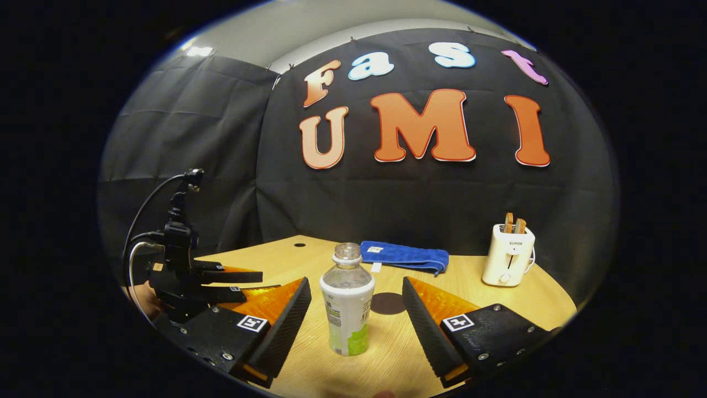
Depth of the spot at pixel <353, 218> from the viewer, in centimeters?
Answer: 70.8 centimetres.
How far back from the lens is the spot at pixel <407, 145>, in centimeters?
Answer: 56.5 centimetres.
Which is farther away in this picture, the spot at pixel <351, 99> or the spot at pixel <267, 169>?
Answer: The spot at pixel <267, 169>.
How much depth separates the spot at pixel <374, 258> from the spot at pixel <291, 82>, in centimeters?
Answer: 33.4 centimetres.
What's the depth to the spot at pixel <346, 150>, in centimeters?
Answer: 68.0 centimetres.
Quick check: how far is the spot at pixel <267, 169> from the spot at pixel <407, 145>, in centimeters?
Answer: 77.7 centimetres.
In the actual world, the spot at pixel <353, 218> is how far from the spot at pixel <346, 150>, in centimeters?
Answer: 30.6 centimetres.
